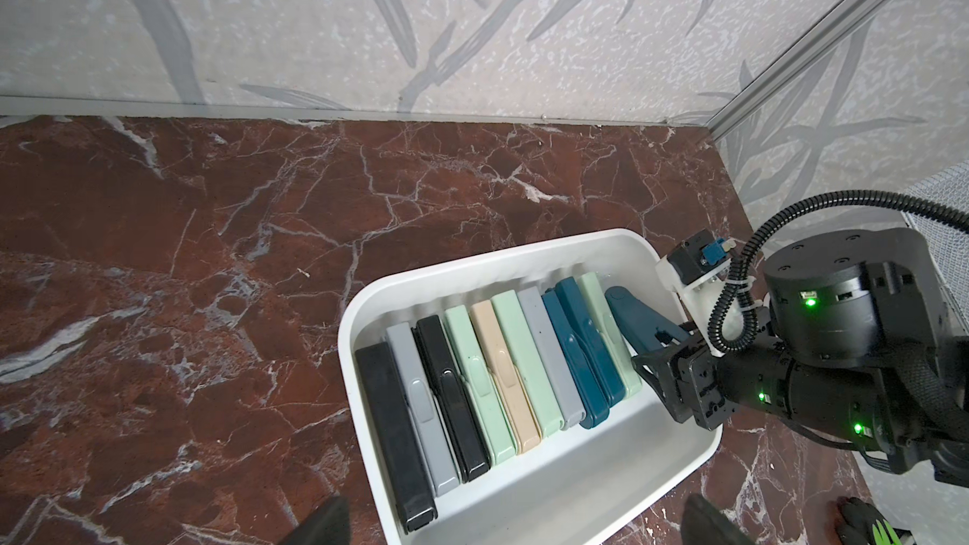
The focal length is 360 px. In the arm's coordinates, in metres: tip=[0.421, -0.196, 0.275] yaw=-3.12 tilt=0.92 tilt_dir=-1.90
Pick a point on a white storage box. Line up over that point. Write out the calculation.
White storage box: pixel (515, 525)
Spot straight below the gripper: (400, 481)
Gap right in the picture ≈ 0.108 m
Gap up in the picture ≈ -0.038 m
Picture right, in the arm's axes = (cos(yaw), sin(yaw)) = (cos(-3.12), sin(-3.12)) = (-1.000, -0.022)
Picture up, in the arm's axes = (-sin(yaw), cos(yaw)) = (0.022, -1.000)
Move = gap right · picture right + gap up · picture up = 0.108 · (-1.000, -0.022) + (-0.038) · (0.022, -1.000) = (-0.109, 0.036) m
Target = tip + move = (0.421, -0.196) + (-0.109, 0.036) = (0.312, -0.160) m
Length of the move = √((-0.109)² + 0.036²) = 0.115 m
Already lined up (within 0.02 m)? 0.115 ≥ 0.02, so no
